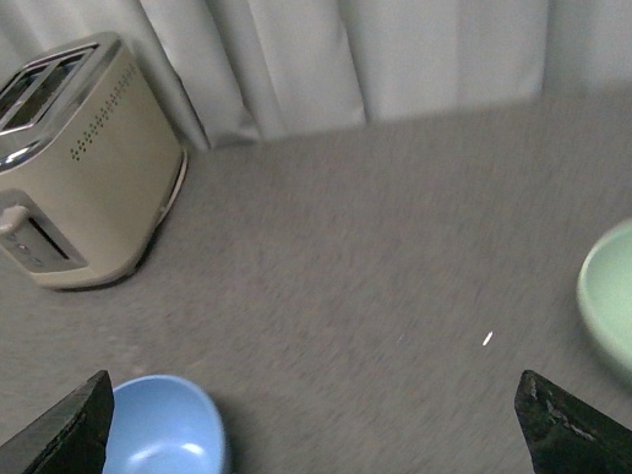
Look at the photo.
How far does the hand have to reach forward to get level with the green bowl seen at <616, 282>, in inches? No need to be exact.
8 in.
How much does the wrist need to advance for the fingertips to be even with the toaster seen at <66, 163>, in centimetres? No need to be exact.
36 cm.
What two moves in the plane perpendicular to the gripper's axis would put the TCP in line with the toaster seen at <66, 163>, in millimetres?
191 mm to the left, 66 mm down.
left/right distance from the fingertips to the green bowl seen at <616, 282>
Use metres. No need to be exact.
0.23 m to the right.
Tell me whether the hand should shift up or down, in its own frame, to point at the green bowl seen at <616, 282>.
Down.
